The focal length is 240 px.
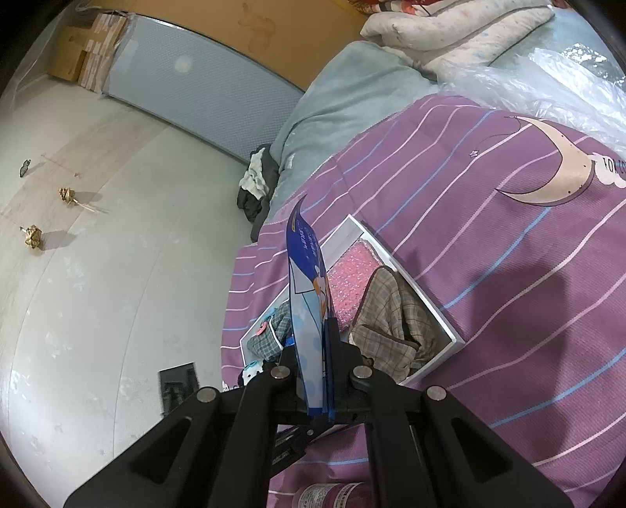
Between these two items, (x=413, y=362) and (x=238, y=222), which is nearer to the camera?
(x=413, y=362)

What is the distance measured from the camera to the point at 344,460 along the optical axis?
17.1 centimetres

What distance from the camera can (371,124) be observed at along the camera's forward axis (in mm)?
455

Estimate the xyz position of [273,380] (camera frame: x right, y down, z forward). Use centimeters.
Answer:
(-1.5, 4.1, 7.5)

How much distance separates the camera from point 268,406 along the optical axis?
63mm

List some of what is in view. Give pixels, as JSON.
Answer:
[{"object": "crescent moon drawing", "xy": [569, 170]}]

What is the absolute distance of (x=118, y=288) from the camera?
432 mm

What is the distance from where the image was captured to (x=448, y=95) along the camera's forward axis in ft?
0.822

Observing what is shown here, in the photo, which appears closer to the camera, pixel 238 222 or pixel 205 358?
pixel 205 358

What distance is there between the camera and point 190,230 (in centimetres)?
67.9

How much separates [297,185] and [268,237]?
0.608 ft

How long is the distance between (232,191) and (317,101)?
502 mm

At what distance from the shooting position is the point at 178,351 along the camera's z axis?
0.476 meters

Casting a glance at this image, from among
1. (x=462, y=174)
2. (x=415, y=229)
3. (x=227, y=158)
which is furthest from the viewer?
(x=227, y=158)

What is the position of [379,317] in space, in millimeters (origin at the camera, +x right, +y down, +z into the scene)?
(52, 47, 195)

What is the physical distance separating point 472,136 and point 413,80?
377 mm

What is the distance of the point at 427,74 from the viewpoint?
0.409 meters

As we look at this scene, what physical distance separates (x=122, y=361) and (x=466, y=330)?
606 millimetres
